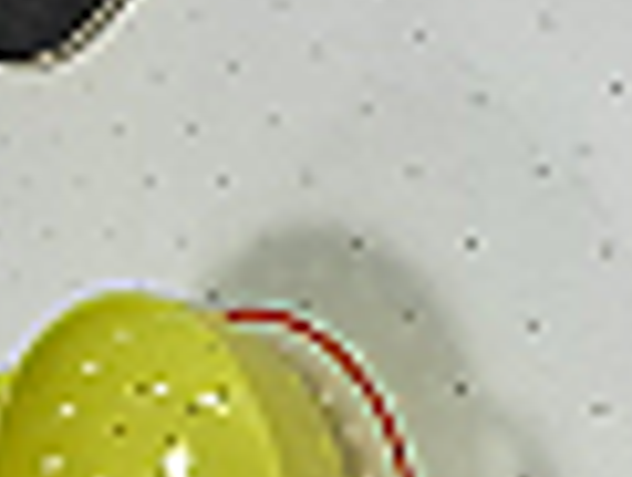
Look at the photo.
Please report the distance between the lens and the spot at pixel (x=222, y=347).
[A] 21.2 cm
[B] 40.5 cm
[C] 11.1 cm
[A]
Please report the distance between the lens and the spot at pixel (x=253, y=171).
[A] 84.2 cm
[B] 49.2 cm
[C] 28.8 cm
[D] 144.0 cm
[C]
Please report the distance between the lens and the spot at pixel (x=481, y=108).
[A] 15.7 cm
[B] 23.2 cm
[B]
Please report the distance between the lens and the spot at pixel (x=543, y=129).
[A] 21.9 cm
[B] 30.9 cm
[A]
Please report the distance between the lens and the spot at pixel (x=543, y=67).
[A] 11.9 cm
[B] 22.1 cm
[B]
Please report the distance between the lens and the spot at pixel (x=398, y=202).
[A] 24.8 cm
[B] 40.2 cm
[A]
